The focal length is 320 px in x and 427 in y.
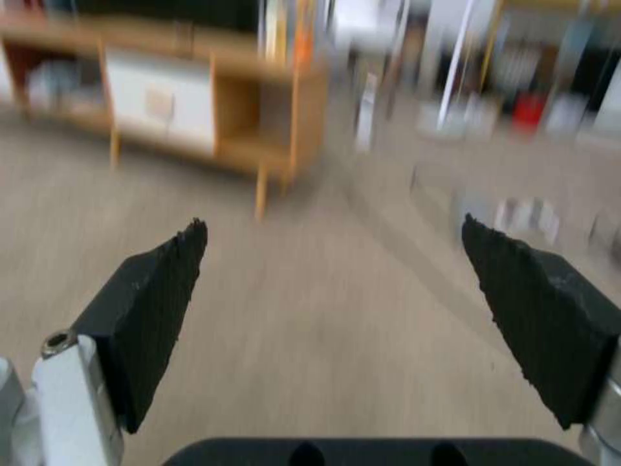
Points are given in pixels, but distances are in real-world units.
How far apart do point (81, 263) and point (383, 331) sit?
2.656 feet

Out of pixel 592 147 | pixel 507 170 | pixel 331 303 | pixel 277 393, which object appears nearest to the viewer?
pixel 277 393

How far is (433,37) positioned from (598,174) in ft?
7.10

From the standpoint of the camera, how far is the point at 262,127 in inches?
50.52

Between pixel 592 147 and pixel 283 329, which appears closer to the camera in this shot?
pixel 283 329

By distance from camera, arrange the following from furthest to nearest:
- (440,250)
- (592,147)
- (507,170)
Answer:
(592,147), (507,170), (440,250)

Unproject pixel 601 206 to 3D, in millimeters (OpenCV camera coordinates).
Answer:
(1301, -89, 1414)

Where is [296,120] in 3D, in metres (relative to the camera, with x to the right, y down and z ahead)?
(-0.044, -0.250, 0.933)

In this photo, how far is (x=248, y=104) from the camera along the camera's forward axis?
1188 mm

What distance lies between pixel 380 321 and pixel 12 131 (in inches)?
70.20

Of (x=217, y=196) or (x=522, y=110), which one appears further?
(x=522, y=110)

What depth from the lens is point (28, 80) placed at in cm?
130.1

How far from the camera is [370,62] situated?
111.59 inches

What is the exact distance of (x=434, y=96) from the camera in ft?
9.39

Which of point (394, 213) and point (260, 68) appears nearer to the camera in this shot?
point (260, 68)

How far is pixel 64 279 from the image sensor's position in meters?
0.80

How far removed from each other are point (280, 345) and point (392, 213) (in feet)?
2.21

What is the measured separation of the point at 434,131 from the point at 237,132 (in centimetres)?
143.5

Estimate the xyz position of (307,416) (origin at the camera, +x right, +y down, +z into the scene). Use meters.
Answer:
(-0.008, 0.257, 0.589)

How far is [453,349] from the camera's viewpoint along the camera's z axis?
2.421 ft

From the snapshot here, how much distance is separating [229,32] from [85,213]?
27.67 inches

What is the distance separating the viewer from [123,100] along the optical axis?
114.2 centimetres

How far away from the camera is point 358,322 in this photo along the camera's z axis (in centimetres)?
77.3
